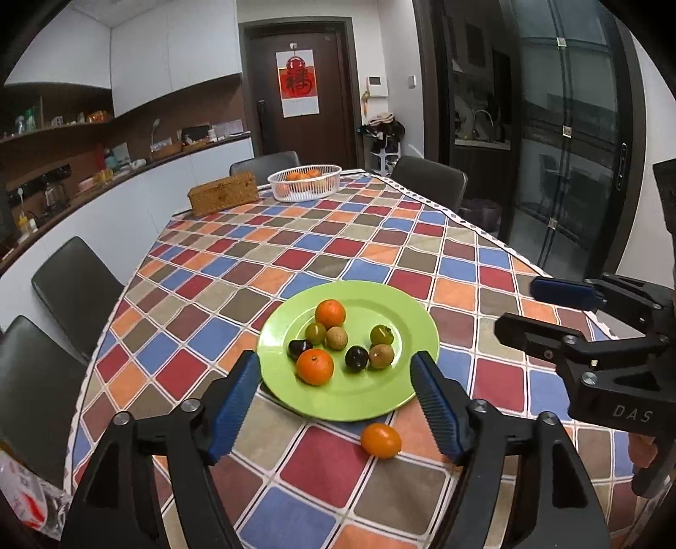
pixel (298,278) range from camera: 17.8 inches
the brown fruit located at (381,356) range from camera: 10.7 inches
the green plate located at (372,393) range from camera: 9.8 inches
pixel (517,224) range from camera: 48.3 inches
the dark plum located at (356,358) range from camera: 10.7 inches
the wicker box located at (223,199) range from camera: 32.6 inches
